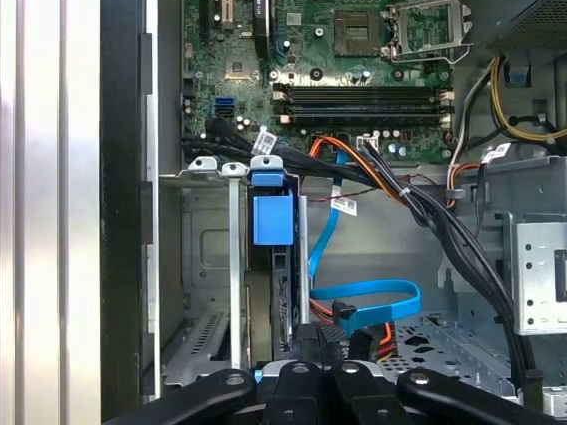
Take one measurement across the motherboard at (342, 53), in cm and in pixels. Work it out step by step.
True size ~ 23.7 cm
Edge pixels: (183, 53), (451, 53)
Size in the image = 451 - 183 = 268 px
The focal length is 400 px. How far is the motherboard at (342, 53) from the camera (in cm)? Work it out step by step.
Distance from the camera = focal length * true size / size in the image = 400 * 23.7 / 268 = 35.4 cm
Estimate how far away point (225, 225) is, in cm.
36.5
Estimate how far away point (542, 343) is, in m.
0.24
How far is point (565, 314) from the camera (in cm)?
21.4
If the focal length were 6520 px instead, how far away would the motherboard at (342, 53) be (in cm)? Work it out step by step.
Distance from the camera = focal length * true size / size in the image = 6520 * 23.7 / 268 = 576.6 cm
